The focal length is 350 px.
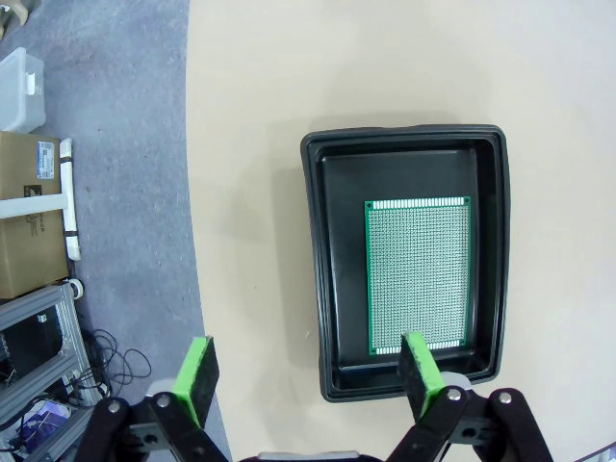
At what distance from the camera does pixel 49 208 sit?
103.7cm

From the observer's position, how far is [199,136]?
24.2cm

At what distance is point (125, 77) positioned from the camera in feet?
3.533

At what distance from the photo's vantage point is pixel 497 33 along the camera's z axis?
0.707 ft

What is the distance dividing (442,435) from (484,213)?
192mm

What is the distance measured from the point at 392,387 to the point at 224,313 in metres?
0.140

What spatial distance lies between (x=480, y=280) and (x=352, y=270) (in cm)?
10.0

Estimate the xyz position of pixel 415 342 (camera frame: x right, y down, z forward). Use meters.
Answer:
(0.041, 0.041, 0.126)

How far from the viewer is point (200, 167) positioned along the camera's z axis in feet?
0.806

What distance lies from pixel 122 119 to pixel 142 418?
4.245 ft

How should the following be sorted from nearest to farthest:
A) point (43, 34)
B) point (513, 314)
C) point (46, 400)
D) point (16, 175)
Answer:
point (513, 314), point (16, 175), point (43, 34), point (46, 400)

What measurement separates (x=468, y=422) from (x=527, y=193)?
0.212m

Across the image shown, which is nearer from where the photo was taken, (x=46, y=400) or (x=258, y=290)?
(x=258, y=290)

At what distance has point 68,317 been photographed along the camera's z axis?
1135 mm

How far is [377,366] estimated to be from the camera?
0.259 metres

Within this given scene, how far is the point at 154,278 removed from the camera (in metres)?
1.191

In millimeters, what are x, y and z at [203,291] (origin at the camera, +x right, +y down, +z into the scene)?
(-82, 43, 260)

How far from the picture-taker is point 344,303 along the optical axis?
0.833 feet

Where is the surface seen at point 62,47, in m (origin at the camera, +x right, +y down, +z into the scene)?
(-1.069, -0.814, 1.063)

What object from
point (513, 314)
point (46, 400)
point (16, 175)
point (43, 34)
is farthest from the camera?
point (46, 400)

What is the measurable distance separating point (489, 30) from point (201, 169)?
0.253 m

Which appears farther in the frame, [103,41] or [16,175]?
[103,41]

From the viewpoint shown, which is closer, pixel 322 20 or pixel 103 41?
pixel 322 20
